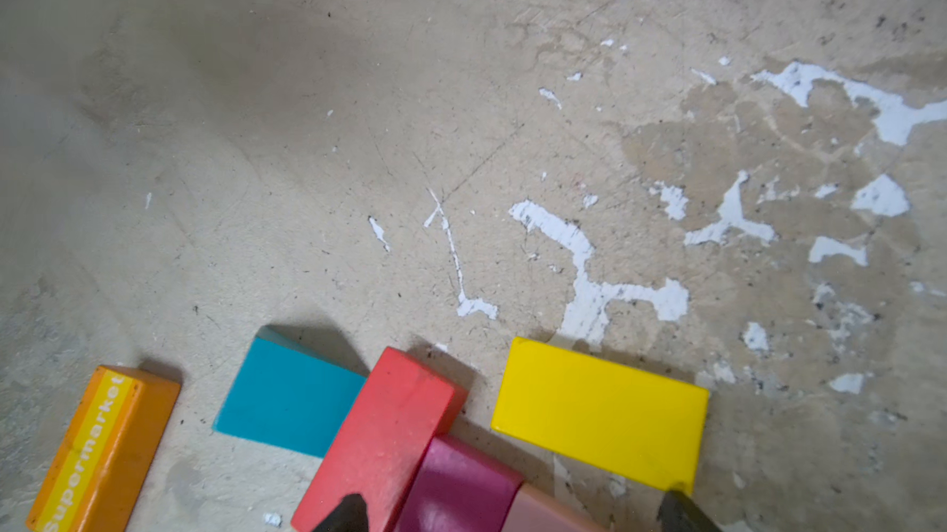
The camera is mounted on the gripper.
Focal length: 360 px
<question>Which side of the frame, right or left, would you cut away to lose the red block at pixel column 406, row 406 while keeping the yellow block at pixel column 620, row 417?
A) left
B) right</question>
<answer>A</answer>
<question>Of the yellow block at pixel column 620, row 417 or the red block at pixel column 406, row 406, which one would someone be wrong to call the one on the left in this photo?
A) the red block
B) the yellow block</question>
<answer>B</answer>
